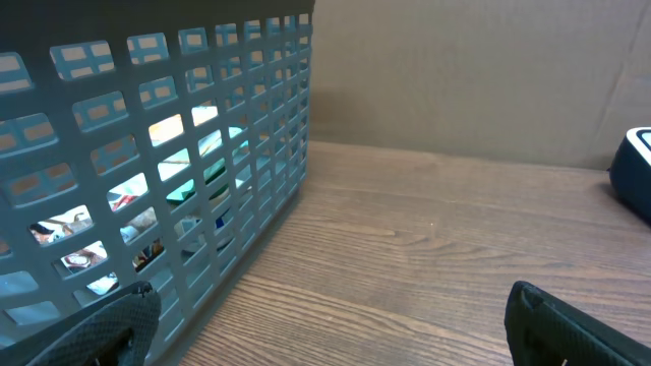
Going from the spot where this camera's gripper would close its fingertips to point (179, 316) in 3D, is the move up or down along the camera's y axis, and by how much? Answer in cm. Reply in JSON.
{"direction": "down", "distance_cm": 6.8}

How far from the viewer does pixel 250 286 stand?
32.9 cm

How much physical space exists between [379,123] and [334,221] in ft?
0.896

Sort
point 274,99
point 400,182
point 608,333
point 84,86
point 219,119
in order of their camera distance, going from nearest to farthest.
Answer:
point 608,333 → point 84,86 → point 219,119 → point 274,99 → point 400,182

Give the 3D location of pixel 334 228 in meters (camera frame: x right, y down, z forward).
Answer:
(0.008, 0.054, 0.407)

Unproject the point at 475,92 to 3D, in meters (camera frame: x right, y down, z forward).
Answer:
(0.242, -0.150, 0.536)

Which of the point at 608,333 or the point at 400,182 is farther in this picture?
the point at 400,182

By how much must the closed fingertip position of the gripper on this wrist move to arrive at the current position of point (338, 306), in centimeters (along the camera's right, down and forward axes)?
(1.1, 7.9, 20.8)

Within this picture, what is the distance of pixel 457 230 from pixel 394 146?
0.271m

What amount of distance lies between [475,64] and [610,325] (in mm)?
393

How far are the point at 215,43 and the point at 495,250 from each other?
0.342 m

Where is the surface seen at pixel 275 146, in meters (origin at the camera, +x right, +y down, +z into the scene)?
(-0.055, -0.039, 0.346)

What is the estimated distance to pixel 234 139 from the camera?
0.266 meters

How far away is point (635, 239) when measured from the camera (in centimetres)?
37.2

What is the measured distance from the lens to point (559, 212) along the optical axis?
42.2 centimetres

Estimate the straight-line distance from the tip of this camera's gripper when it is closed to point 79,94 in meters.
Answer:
0.137

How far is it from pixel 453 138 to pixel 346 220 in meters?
0.287

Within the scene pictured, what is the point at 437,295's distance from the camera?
12.25 inches

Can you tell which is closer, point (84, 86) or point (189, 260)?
point (84, 86)

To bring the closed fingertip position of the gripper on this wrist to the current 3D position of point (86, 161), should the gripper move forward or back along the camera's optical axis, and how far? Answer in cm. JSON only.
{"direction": "forward", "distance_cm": 5.8}

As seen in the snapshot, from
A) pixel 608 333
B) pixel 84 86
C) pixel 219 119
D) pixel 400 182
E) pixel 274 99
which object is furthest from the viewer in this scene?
pixel 400 182

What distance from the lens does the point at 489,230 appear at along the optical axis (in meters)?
0.394

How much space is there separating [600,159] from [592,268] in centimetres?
27.2

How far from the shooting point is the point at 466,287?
318 millimetres

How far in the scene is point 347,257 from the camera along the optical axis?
1.182 ft

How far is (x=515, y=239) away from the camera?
37.8 cm
